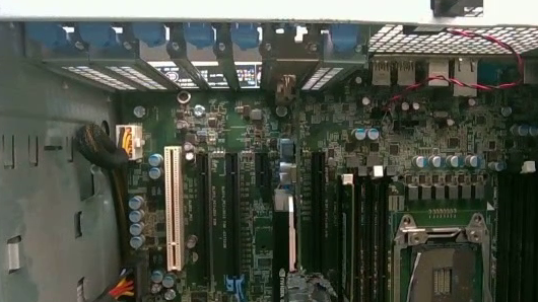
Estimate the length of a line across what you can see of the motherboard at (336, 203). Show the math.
Real size ≈ 27.3 cm
Edge pixels: (128, 207), (498, 200)
Size in the image = sqrt((498 - 128)^2 + (207 - 200)^2) = 370 px
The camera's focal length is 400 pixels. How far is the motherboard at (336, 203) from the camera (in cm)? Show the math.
Distance from the camera = focal length * real size / size in the image = 400 * 27.3 / 370 = 29.5 cm
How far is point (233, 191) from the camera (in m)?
0.29
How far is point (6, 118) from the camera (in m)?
0.16
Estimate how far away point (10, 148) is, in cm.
16.3
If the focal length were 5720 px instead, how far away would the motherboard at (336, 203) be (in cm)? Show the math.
Distance from the camera = focal length * real size / size in the image = 5720 * 27.3 / 370 = 422.0 cm
